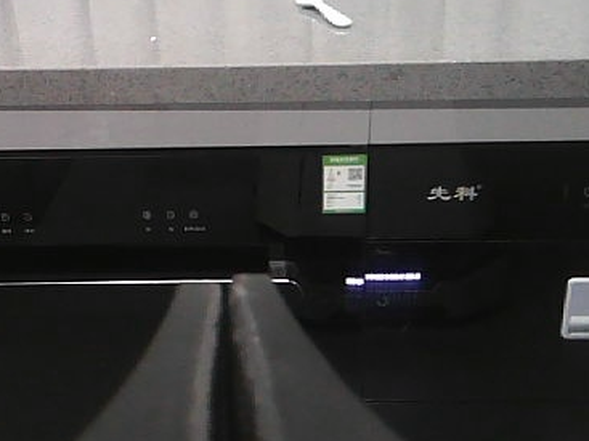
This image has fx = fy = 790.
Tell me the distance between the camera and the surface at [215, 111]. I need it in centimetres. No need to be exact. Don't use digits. Seventy-eight centimetres.
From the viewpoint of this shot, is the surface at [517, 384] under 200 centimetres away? Yes.
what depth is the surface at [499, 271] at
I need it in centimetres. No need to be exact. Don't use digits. Eighty-eight centimetres.
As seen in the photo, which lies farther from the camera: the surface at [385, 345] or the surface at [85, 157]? The surface at [385, 345].
